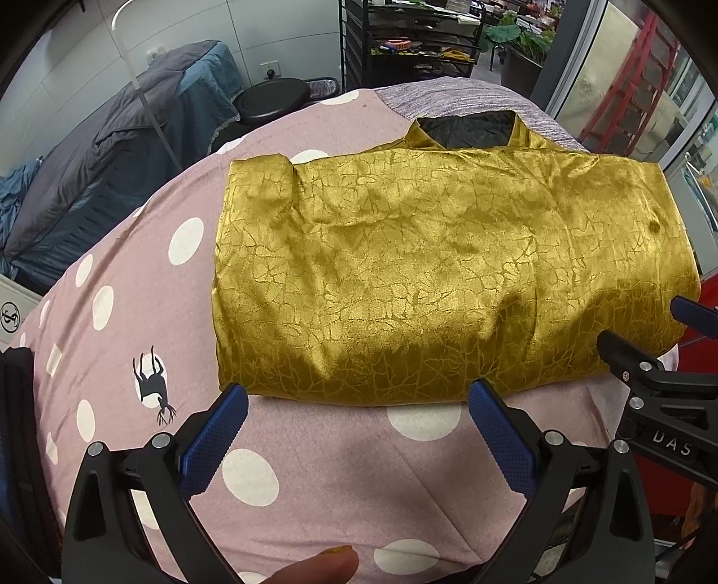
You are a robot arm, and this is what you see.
Which is the closer of the two, the collar near x=469, y=130 or the black stool near x=273, y=101?
Of the collar near x=469, y=130 and the black stool near x=273, y=101, the one in front from the camera's view is the collar.
How far off is the shiny gold garment near x=448, y=269 from whoever took this picture? Measure in cm.
The distance between the camera and the shiny gold garment near x=448, y=269 comes out to 19.3 cm.
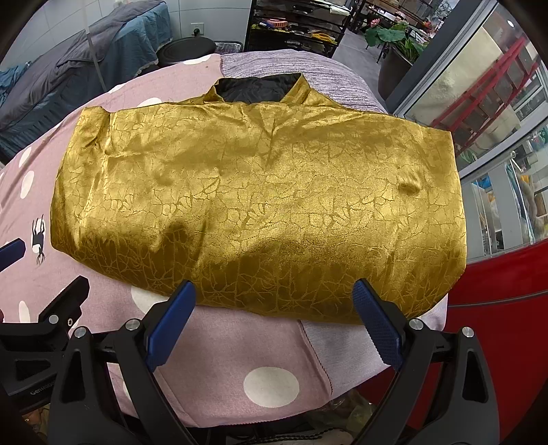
Which is the closer of the two, point x=243, y=290 or the pale lilac cloth near x=343, y=349?
Of point x=243, y=290 and the pale lilac cloth near x=343, y=349, the one in front from the camera's view is point x=243, y=290.
How far off is point x=220, y=126 from whoever took this picture? Measure in cm.
The distance between the camera and point x=220, y=126 comes out to 21.0 cm.
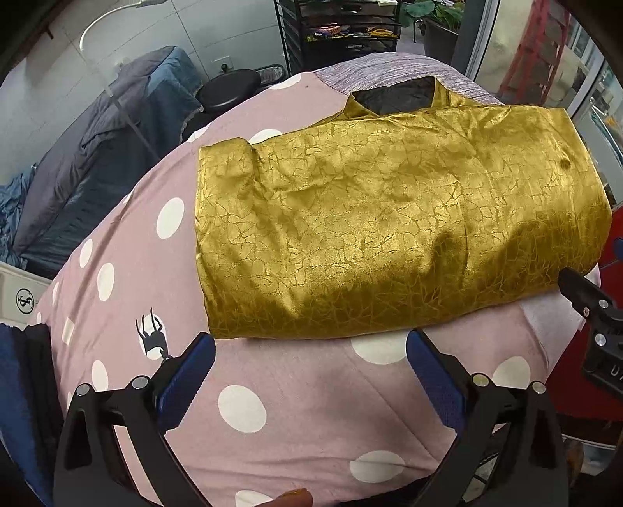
Which is the closer of the two, the collar near x=396, y=95 or the gold garment near x=389, y=218?
Of the collar near x=396, y=95 and the gold garment near x=389, y=218, the one in front from the camera's view is the gold garment.
How far off is the pink polka-dot sheet near x=280, y=390 from whoever took this picture? Measure in cm.
The distance between the camera and the pink polka-dot sheet near x=280, y=390 comes out to 26.3 cm.
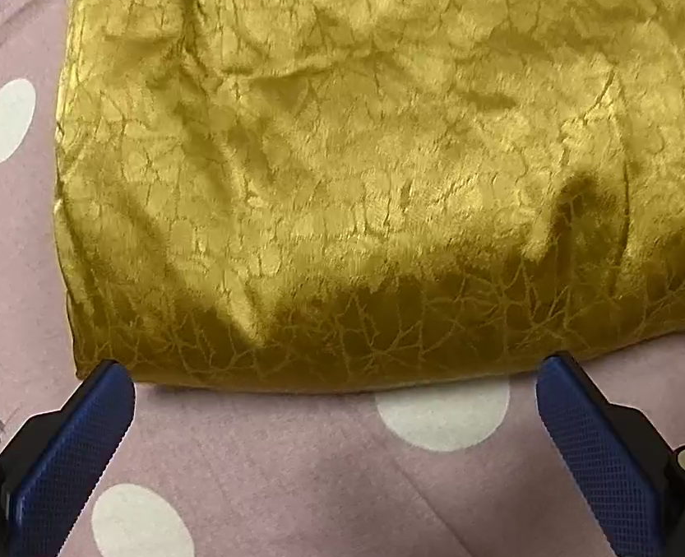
Which is the closer of the two, point x=344, y=133 or the pink polka-dot sheet near x=254, y=522?
Of point x=344, y=133 and the pink polka-dot sheet near x=254, y=522, the one in front from the camera's view is point x=344, y=133.
How far off is point x=159, y=26 from whoever took this picture? Measure in cm.
The distance between the camera and point x=159, y=26 comes out to 20.8 cm.
